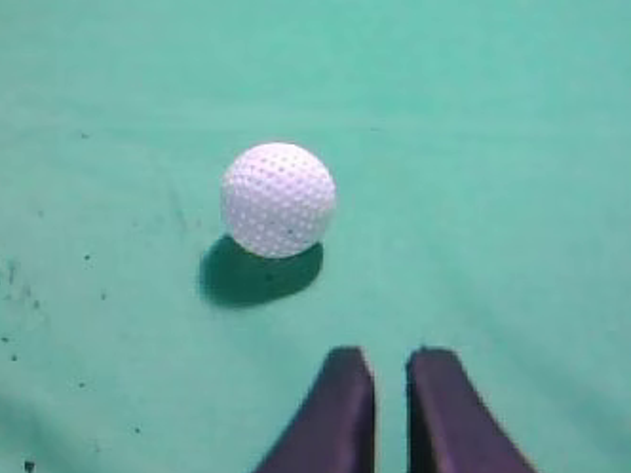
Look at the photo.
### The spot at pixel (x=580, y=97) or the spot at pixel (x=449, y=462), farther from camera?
the spot at pixel (x=580, y=97)

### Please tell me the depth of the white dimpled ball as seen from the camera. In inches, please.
12.4 inches

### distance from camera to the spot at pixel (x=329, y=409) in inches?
4.0 inches

